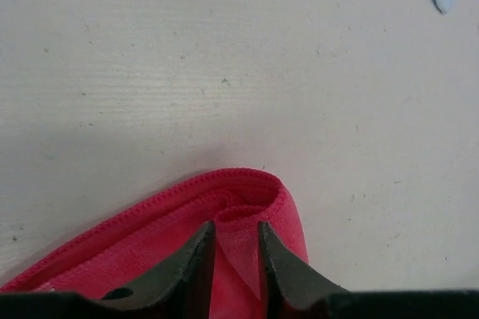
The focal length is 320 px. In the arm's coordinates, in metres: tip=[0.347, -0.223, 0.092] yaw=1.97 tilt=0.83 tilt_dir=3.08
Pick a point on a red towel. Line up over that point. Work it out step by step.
Red towel: at (128, 244)
Where the gripper would land: (195, 199)
Offset right in the image ≈ -0.042 m
Offset up in the image ≈ -0.026 m
Image right, in the arm's axes = (cos(yaw), sin(yaw)) = (cos(1.97), sin(1.97)) = (-0.389, 0.921)
Image up, in the arm's axes = (-sin(yaw), cos(yaw)) = (-0.921, -0.389)
Move = offset right * image right + offset up * image up = -0.042 * (-0.389, 0.921) + (-0.026) * (-0.921, -0.389) = (0.040, -0.029) m
New position = tip + move = (0.347, -0.223) + (0.040, -0.029) = (0.387, -0.252) m
Length of the move = sqrt(0.040^2 + (-0.029)^2) = 0.049 m
Lined up before moving (within 0.02 m)? 0.049 >= 0.02, so no
